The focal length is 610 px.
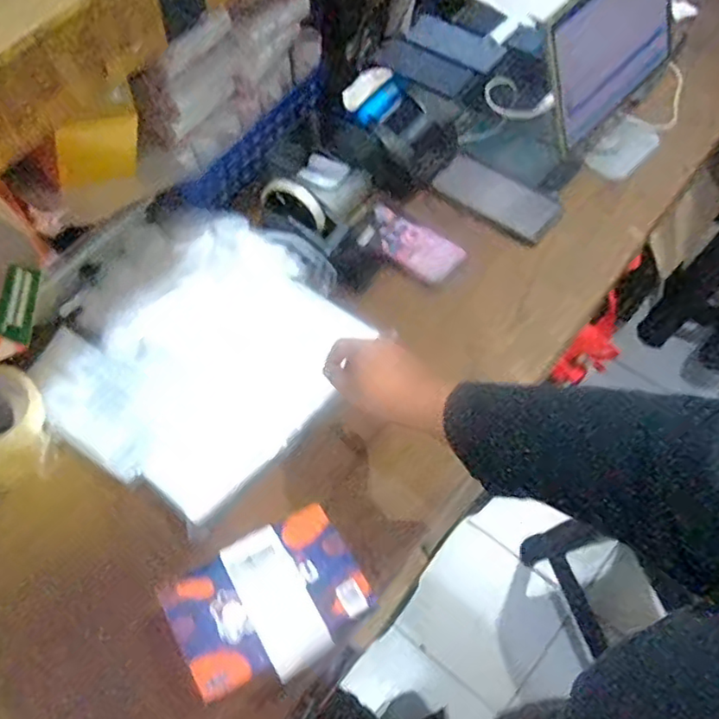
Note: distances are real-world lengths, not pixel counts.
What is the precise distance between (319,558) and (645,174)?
736 mm

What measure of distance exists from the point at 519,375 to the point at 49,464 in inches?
21.93

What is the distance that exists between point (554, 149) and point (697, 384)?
1.108 meters

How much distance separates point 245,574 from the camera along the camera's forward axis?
21.20 inches

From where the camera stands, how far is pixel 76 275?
72.7 cm

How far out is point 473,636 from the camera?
1319mm

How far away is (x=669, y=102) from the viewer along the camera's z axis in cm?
99.1

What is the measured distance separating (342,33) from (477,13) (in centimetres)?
23.3

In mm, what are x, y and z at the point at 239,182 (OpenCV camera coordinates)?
(-164, -233, 831)

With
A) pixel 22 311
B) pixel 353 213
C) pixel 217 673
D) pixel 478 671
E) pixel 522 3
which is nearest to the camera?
pixel 217 673

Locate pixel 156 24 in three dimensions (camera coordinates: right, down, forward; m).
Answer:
(-0.153, -0.247, 0.468)

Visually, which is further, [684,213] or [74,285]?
[684,213]

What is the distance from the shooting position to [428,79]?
1.022 meters

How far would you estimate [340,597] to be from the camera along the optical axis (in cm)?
53.2

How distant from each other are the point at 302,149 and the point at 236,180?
0.352ft

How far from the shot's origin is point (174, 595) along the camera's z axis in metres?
0.531

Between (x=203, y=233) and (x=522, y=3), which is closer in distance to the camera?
(x=203, y=233)

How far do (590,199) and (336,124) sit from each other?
0.362 m

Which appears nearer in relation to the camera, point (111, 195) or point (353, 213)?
point (111, 195)

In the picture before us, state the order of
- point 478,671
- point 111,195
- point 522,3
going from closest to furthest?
point 111,195, point 522,3, point 478,671

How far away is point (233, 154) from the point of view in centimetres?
81.8

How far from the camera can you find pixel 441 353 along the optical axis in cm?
76.8

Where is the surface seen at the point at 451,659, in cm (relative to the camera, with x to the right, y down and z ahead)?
(19.1, 64.1, 127.5)
